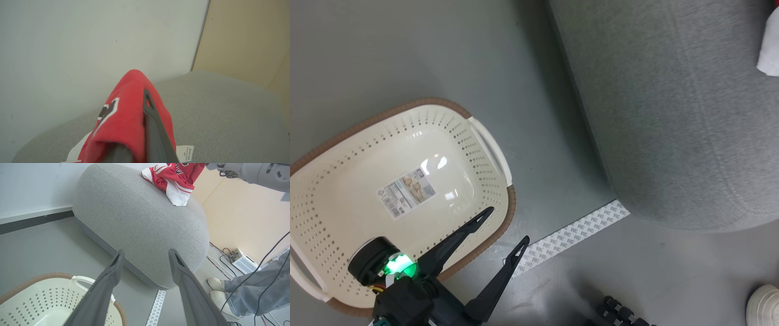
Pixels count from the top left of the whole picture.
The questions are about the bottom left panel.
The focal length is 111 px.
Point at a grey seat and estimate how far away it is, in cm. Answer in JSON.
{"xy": [140, 219], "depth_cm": 35.2}
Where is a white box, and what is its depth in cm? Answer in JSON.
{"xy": [243, 261], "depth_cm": 119.2}
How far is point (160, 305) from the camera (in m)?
0.473
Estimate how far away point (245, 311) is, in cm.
56.5
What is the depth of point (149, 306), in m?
0.446
